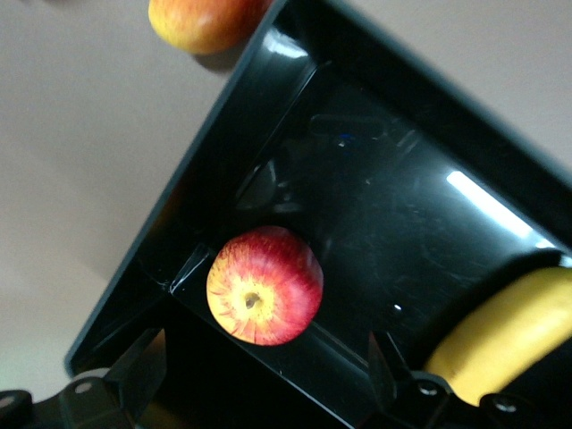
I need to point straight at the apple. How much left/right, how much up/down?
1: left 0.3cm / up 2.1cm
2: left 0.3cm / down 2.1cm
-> 1: left 0.3cm / up 2.1cm
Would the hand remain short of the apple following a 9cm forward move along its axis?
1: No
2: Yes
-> 1: No
